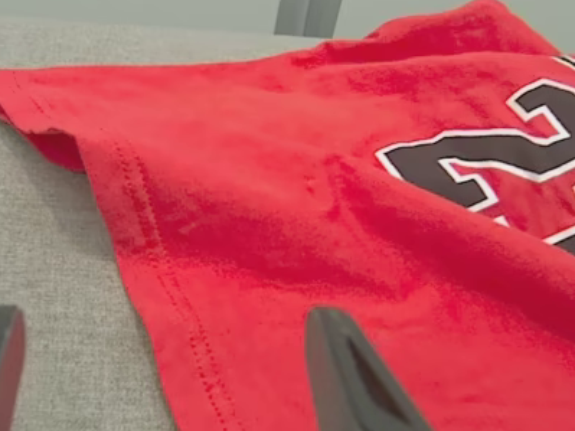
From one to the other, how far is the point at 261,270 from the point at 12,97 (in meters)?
0.134

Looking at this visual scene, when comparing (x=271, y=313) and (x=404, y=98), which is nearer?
(x=271, y=313)

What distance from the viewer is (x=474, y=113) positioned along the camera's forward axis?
30.8 cm

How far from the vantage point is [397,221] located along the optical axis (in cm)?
25.3

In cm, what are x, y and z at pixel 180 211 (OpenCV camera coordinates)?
(-3.6, -0.2, 23.5)

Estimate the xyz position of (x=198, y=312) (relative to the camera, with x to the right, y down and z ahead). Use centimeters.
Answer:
(-2.7, 3.0, 21.6)

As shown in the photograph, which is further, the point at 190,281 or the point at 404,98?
the point at 404,98

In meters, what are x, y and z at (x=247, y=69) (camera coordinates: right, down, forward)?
(-0.020, -0.069, 0.345)

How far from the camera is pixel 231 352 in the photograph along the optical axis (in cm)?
20.6

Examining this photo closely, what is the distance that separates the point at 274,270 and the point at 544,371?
87 millimetres

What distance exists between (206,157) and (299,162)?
0.109ft

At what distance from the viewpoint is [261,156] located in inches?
10.33

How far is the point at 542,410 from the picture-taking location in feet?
0.715

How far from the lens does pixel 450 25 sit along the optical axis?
357 mm

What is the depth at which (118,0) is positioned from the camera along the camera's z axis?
2.394ft

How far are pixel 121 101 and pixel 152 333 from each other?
0.126 meters

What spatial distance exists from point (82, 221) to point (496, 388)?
146mm

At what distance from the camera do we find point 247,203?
0.238 metres

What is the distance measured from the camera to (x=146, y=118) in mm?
278
